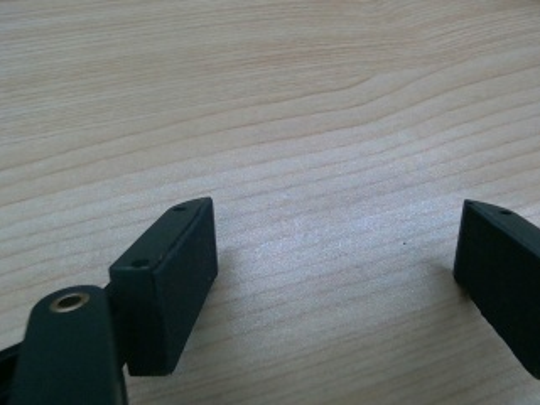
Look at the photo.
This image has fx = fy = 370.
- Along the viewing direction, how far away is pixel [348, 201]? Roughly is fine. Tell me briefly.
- The camera is 5 inches from pixel [348, 201].
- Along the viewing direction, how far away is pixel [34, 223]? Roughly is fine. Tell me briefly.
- The camera is 5 inches from pixel [34, 223].
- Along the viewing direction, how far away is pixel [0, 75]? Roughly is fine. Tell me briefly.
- The camera is 6 inches from pixel [0, 75].
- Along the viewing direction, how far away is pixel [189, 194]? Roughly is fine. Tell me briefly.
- The camera is 5 inches from pixel [189, 194].
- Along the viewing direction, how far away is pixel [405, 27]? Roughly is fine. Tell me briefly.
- The camera is 6 inches from pixel [405, 27].
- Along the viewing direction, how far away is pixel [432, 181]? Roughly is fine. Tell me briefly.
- The camera is 5 inches from pixel [432, 181].
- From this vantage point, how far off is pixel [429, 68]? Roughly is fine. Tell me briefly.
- Close to 6 inches.
